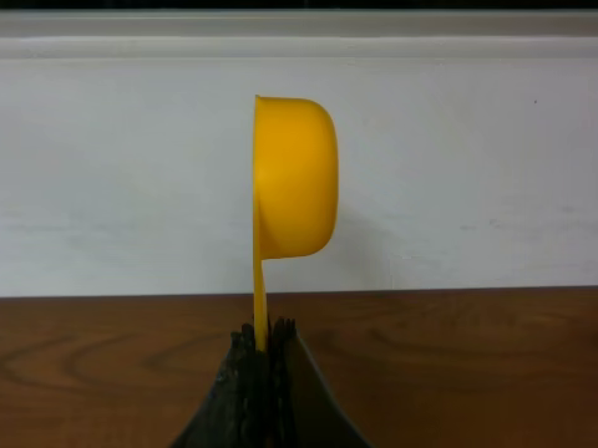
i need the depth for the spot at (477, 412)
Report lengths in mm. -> The depth is 512mm.
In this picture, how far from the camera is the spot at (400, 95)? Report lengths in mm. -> Its depth is about 417mm.
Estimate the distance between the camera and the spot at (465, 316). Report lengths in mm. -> 613mm, roughly.
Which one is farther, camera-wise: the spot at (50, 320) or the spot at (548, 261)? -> The more distant is the spot at (548, 261).
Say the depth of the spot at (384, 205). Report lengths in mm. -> About 514mm from the camera.
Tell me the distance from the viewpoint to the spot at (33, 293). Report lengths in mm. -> About 548mm from the camera.
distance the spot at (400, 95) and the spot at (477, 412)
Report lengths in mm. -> Close to 387mm.
